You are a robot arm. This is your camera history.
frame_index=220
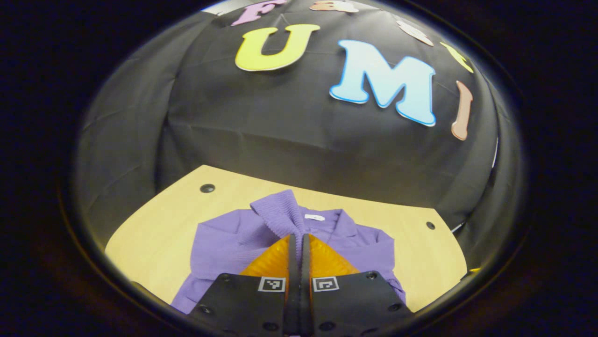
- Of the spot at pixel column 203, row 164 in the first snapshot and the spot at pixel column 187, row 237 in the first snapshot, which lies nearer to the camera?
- the spot at pixel column 187, row 237 in the first snapshot
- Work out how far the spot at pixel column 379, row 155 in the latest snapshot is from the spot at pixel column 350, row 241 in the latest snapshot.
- 0.33 m
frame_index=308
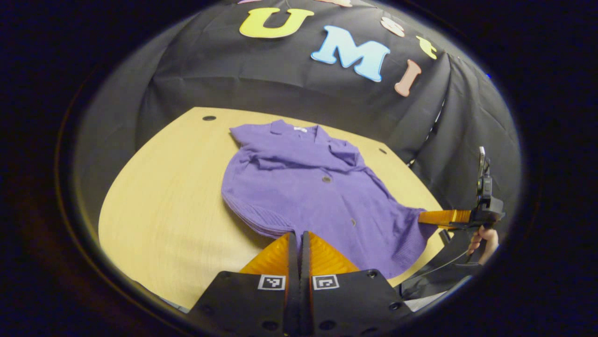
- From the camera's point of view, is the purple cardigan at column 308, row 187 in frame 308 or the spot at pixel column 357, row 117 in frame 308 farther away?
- the spot at pixel column 357, row 117 in frame 308
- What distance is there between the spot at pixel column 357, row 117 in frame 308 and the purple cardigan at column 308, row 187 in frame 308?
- 0.63 m
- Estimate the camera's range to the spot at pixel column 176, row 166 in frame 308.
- 0.27 m
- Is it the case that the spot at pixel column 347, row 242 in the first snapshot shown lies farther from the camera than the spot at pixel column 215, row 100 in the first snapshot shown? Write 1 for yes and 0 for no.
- 0
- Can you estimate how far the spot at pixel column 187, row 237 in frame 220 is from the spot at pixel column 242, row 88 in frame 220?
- 0.57 m
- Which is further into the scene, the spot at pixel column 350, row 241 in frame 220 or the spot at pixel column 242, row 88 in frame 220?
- the spot at pixel column 242, row 88 in frame 220
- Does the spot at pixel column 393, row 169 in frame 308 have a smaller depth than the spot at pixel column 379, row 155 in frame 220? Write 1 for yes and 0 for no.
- 0
